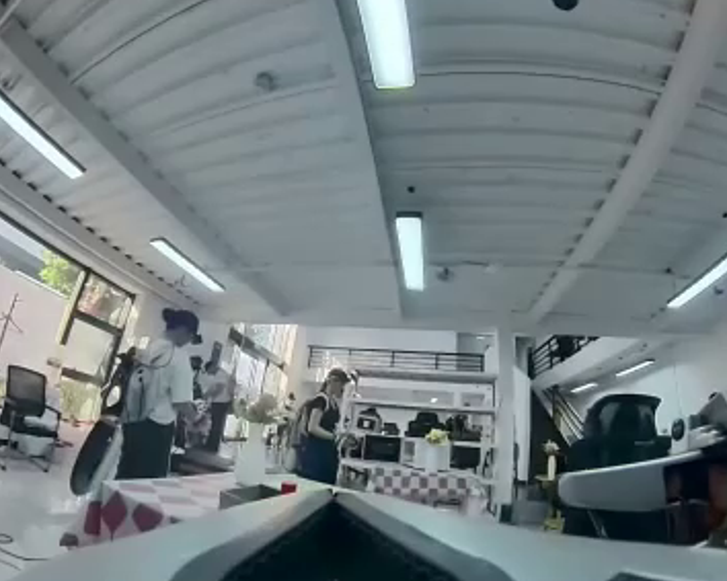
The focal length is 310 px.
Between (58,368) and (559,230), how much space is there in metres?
5.740

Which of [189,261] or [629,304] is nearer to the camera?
[189,261]

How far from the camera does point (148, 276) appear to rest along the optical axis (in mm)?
4180

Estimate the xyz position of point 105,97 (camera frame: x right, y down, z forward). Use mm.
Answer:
(-1885, -1533, 1733)

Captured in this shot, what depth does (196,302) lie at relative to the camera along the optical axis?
4.645 m

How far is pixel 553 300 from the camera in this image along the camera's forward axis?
365.0 cm

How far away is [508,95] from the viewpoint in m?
1.729

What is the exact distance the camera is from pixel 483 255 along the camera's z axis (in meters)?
3.324

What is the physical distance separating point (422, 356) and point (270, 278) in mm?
2849

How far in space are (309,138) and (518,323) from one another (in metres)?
3.752

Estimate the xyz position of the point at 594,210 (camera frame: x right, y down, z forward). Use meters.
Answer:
(2.044, -0.753, 2.431)

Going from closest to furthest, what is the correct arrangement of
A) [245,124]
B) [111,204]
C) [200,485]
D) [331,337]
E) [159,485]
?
[159,485], [200,485], [245,124], [111,204], [331,337]

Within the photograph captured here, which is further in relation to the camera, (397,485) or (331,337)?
(331,337)

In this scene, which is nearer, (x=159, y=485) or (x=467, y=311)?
(x=159, y=485)

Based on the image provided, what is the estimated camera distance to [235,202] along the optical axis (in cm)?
288.1

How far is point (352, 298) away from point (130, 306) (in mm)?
3410

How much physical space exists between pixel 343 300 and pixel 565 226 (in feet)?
10.065

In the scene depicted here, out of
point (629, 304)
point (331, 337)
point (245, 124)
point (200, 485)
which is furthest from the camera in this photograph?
point (331, 337)

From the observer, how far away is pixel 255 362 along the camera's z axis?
191.06 inches

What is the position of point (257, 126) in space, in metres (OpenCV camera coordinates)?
(-0.753, -1.226, 2.102)

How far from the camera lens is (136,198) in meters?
2.804

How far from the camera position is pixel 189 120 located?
2.021 m

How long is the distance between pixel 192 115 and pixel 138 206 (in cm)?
159.3
